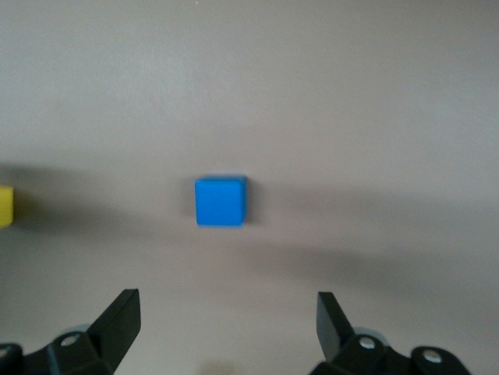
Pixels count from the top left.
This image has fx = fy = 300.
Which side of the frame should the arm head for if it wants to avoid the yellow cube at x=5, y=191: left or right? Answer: right
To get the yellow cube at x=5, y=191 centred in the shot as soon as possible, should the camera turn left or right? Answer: left
